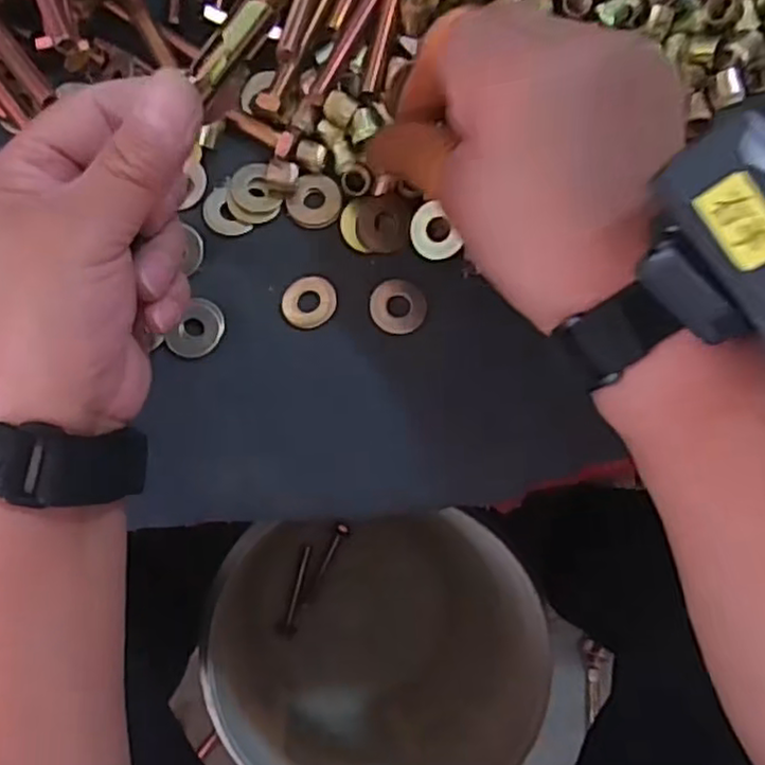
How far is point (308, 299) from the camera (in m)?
0.31
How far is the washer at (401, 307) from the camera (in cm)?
31.1
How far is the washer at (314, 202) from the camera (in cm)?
31.6
